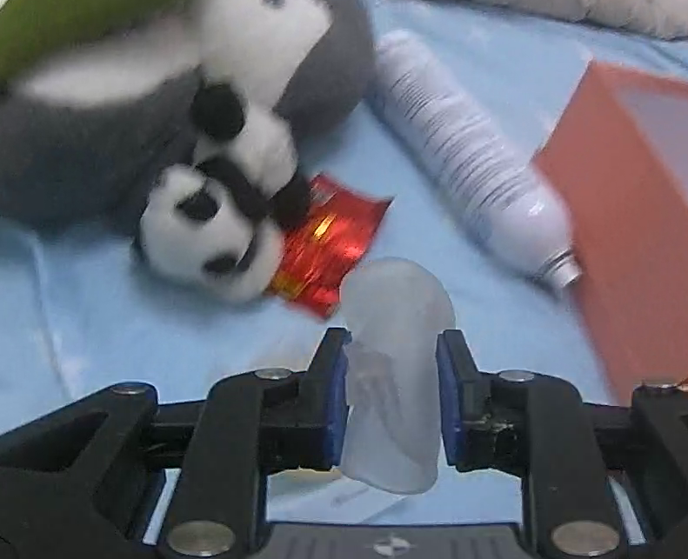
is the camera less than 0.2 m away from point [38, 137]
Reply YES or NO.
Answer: NO
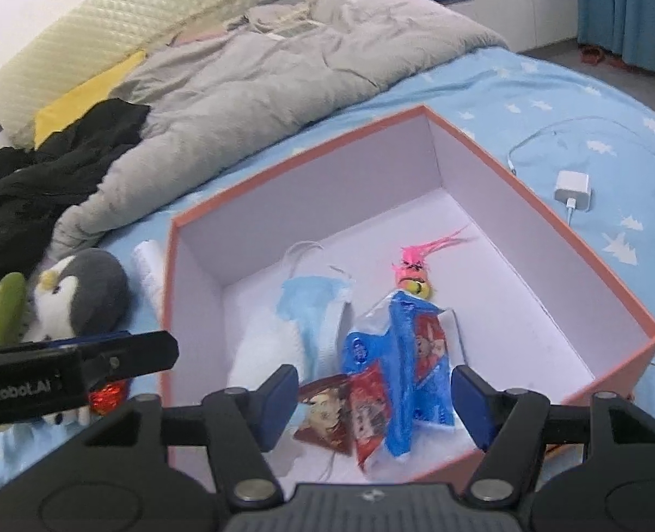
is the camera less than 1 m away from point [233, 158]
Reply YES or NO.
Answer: YES
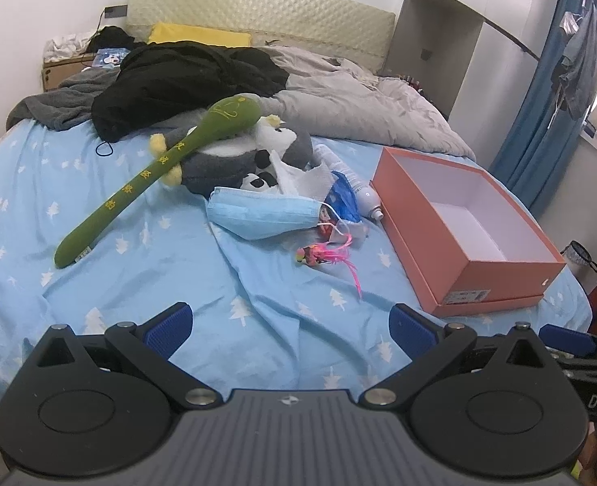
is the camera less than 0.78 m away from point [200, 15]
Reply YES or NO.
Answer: NO
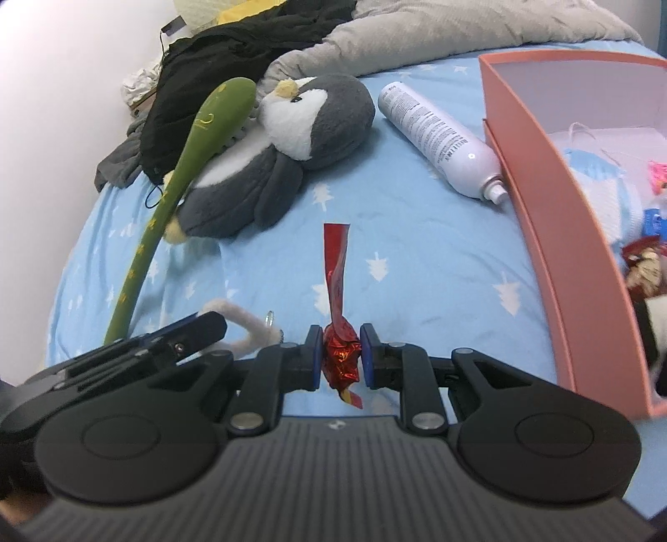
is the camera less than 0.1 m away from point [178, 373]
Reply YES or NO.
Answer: YES
